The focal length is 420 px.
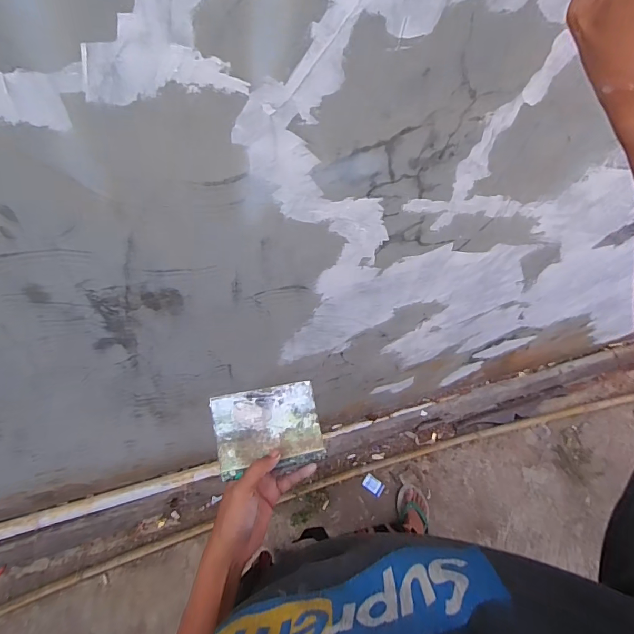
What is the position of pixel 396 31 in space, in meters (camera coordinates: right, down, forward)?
(0.061, -0.217, 0.320)

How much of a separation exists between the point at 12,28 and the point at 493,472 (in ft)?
5.222

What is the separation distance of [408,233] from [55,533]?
53.76 inches

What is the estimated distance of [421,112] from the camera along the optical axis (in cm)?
39.3

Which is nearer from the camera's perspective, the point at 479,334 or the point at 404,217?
the point at 404,217

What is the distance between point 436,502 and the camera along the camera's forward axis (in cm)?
140.4

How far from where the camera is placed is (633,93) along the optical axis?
23.3cm

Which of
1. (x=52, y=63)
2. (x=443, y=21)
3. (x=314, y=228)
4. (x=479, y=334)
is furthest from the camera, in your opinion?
(x=479, y=334)

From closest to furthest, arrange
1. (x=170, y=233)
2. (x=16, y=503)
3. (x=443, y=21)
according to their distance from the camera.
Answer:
(x=443, y=21) < (x=170, y=233) < (x=16, y=503)

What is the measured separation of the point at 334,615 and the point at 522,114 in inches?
18.86

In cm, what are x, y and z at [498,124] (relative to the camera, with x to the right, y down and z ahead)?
(18.8, -20.0, 43.5)

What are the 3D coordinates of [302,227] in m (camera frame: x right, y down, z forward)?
(-0.017, -0.104, 0.487)

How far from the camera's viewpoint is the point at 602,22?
0.229m

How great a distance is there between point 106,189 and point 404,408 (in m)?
1.263

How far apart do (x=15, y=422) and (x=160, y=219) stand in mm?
538

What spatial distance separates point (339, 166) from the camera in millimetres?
421

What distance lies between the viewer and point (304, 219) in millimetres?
476

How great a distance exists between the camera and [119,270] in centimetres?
46.3

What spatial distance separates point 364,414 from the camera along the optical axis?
1404mm

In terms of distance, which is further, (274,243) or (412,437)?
(412,437)

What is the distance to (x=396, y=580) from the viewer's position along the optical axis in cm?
29.8

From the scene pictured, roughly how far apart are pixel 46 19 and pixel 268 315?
443 millimetres

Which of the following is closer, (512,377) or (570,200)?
(570,200)
